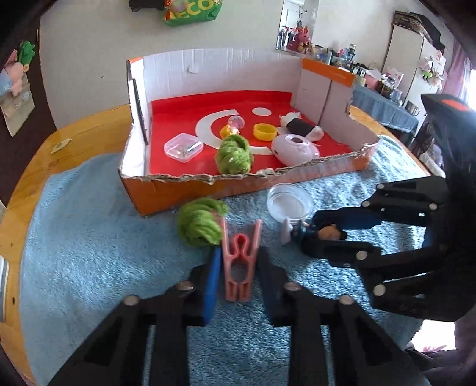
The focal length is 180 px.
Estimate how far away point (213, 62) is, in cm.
21.2
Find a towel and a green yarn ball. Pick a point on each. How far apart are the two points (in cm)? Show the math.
Towel: at (89, 237), depth ≈ 11.5 cm
Green yarn ball: at (200, 224), depth ≈ 10.8 cm
Difference in the image plane ≈ 10.7 cm
Depth difference = 11.5 - 10.8 = 0.7 cm
Total distance = √(difference in the image plane² + depth difference²) = √(10.7² + 0.7²) = 10.7 cm
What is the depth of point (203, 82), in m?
0.23
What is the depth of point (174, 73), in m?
0.20
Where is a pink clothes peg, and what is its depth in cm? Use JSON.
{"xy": [240, 264], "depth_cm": 12.0}
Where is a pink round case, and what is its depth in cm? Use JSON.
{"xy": [294, 150], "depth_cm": 16.4}
